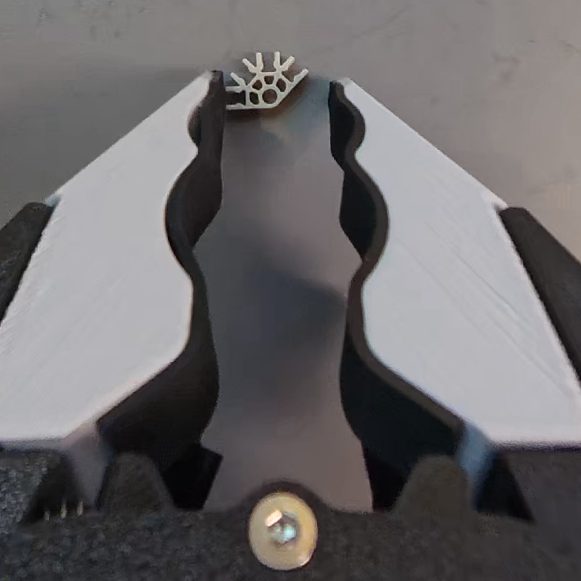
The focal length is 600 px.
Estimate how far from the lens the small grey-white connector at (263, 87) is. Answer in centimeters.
About 14.4 centimeters.

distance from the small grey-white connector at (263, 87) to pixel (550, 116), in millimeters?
About 74 millimeters.

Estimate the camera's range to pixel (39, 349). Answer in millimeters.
About 76 millimeters.

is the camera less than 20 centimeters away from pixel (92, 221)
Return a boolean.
True

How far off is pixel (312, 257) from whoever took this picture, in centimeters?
About 15.9 centimeters.

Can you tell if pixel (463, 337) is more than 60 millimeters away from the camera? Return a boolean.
True

